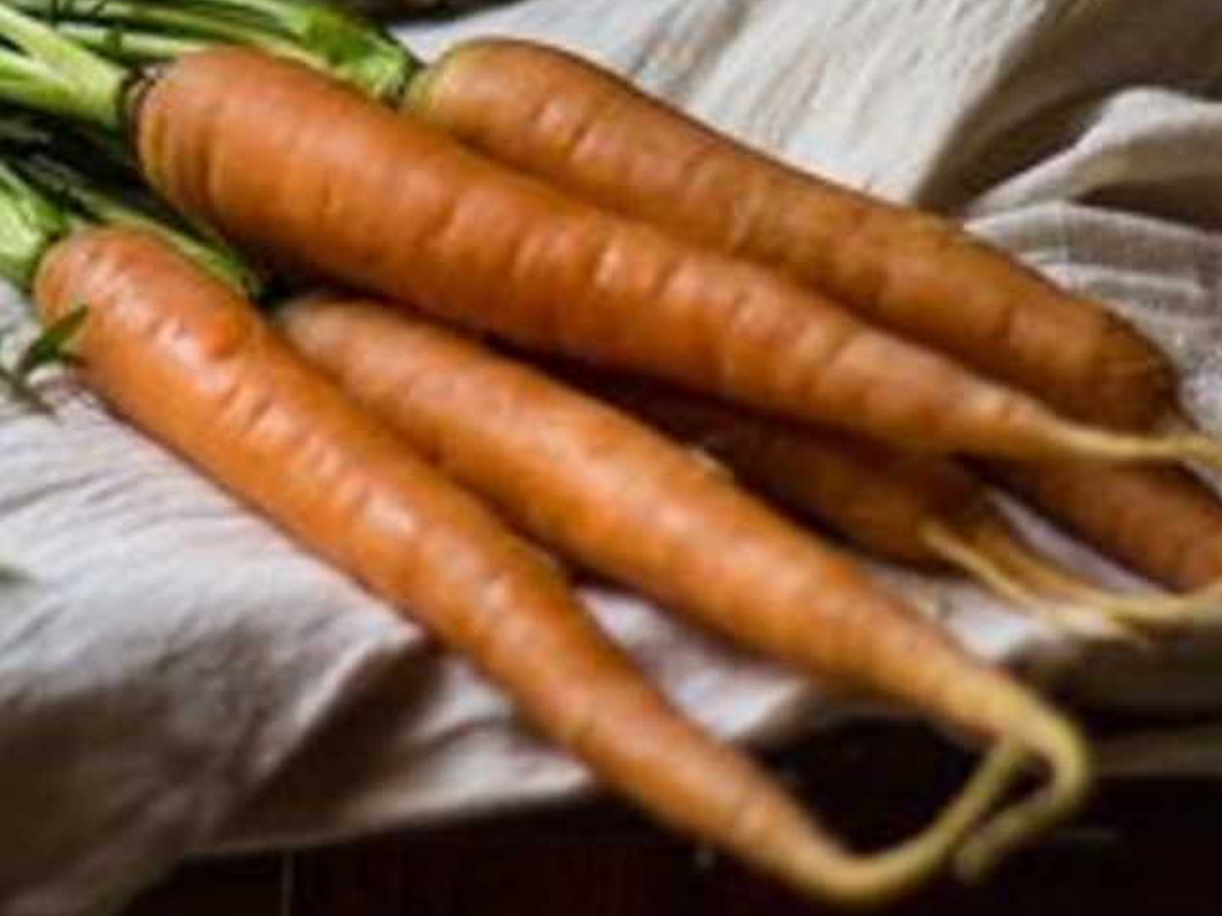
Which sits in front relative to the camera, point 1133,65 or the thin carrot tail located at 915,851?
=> thin carrot tail located at 915,851
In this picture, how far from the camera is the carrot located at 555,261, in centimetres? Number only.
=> 110.9
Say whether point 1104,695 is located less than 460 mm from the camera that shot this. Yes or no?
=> No.
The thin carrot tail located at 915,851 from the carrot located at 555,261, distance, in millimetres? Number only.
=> 139
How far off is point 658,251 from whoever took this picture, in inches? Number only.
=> 43.4
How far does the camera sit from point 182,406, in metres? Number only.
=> 1.111
